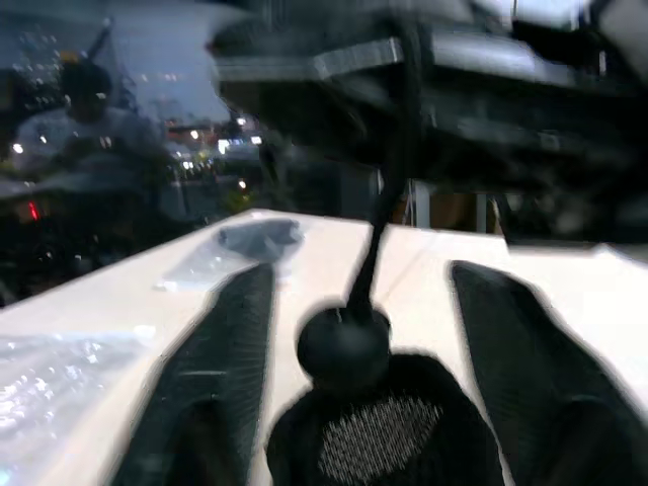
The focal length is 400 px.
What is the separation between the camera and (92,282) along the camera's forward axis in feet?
1.67

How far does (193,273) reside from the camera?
514mm

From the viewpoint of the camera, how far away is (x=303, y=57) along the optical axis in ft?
0.21

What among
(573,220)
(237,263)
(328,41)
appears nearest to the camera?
(328,41)

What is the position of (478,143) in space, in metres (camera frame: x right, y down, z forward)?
(0.027, -0.018, 0.071)

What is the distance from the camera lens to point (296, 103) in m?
0.07

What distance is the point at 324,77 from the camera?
6.4 cm

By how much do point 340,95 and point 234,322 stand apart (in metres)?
0.04

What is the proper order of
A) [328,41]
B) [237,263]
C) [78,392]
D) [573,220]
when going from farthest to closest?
[237,263], [78,392], [573,220], [328,41]

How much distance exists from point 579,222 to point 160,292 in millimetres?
465

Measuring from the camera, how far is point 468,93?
0.07 metres

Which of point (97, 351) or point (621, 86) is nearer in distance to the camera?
point (621, 86)

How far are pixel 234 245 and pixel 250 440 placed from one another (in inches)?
20.80

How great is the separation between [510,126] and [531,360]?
42 millimetres

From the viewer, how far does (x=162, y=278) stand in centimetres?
50.6

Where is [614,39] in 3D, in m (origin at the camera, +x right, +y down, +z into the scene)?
(0.054, -0.038, 0.073)

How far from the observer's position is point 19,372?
0.33m

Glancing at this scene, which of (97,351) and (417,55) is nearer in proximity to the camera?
(417,55)

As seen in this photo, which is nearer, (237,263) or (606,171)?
(606,171)

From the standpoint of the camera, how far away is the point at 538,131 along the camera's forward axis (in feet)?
0.24

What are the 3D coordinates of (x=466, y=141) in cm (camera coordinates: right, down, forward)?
(2.5, -1.8, 7.0)

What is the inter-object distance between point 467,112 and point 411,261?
0.47 meters
